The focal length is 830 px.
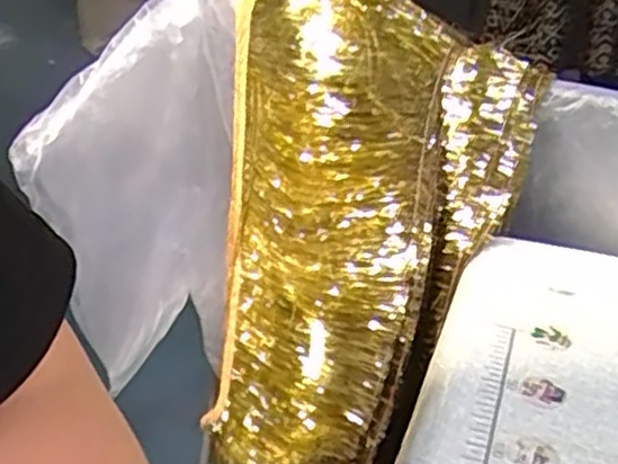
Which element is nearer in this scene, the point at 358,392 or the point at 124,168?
the point at 358,392

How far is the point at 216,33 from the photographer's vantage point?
0.698m

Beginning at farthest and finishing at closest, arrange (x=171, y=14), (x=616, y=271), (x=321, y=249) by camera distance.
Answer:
1. (x=171, y=14)
2. (x=321, y=249)
3. (x=616, y=271)

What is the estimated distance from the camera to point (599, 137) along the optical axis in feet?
1.714

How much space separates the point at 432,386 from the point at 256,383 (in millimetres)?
325

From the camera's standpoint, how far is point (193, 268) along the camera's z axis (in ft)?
3.105

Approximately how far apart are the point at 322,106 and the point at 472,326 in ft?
0.620

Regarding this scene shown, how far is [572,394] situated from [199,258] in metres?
0.564

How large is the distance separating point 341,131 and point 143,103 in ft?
0.721

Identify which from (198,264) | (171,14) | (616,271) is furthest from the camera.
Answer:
(198,264)

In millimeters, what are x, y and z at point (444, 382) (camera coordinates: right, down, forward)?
(74, 82, 451)

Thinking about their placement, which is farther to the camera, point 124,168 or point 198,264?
point 198,264

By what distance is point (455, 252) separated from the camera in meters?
0.587

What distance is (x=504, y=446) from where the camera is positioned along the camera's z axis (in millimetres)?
406

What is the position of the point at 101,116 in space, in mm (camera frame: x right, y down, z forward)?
(-172, -96, 701)

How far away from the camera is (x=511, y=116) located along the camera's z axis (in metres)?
0.543

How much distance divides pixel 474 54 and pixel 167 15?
11.19 inches

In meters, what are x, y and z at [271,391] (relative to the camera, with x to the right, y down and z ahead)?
(-0.033, 0.142, 0.742)

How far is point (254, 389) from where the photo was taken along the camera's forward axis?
75.3 centimetres

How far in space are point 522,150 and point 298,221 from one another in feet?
0.577

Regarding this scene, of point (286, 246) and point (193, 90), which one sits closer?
point (286, 246)

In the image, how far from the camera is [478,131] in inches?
21.67

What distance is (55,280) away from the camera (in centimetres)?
32.0
